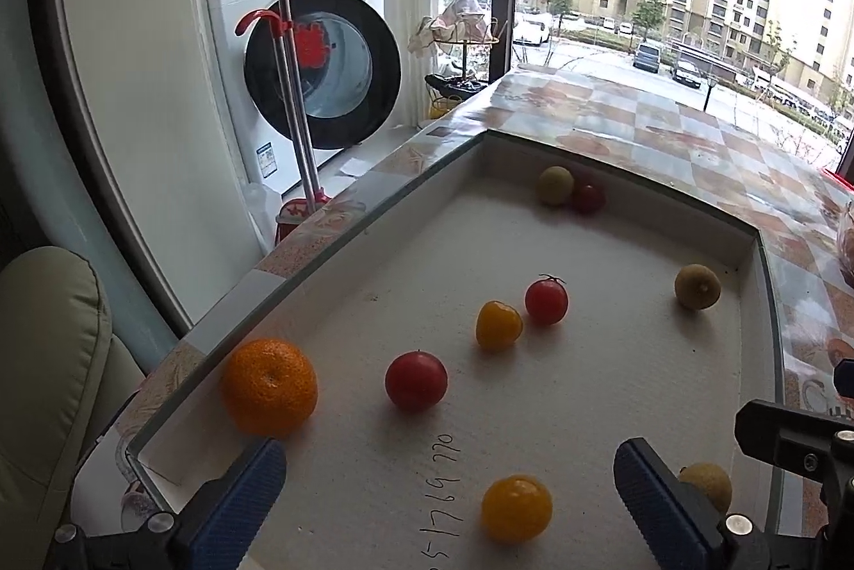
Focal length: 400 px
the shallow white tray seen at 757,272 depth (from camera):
185 millimeters
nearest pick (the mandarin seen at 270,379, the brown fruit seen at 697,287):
The mandarin
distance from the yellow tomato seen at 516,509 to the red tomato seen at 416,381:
58 millimeters
